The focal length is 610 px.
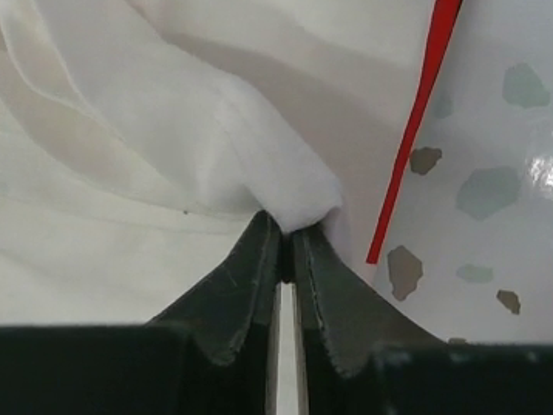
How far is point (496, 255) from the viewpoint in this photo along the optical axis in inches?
7.73

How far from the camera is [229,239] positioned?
20.0 cm

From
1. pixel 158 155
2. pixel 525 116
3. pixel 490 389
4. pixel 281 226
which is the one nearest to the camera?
pixel 490 389

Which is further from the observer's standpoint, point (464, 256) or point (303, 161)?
point (464, 256)

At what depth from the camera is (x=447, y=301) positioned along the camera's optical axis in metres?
0.209

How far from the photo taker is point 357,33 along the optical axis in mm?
179

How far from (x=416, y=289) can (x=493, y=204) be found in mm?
41

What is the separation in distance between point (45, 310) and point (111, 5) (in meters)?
0.125

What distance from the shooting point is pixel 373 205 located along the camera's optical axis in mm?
201

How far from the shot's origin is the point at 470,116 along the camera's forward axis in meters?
0.180

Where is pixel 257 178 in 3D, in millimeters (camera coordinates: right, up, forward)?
(-4, 7, 140)

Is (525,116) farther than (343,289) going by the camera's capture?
Yes

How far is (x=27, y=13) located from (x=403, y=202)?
0.127 m

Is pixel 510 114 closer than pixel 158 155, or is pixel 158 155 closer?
pixel 158 155

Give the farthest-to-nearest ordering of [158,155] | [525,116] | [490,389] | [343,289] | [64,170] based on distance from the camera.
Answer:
1. [64,170]
2. [525,116]
3. [158,155]
4. [343,289]
5. [490,389]

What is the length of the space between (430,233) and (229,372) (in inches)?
6.49

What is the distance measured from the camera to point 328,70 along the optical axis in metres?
0.186

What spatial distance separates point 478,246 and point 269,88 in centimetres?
8.5

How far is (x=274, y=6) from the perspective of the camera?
7.20 inches

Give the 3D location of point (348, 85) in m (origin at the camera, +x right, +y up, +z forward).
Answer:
(0.022, 0.038, 0.187)

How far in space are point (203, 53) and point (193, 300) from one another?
0.405 feet

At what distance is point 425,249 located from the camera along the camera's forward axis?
0.203 meters

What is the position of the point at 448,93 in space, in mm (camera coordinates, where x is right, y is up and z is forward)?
(52, 34, 179)
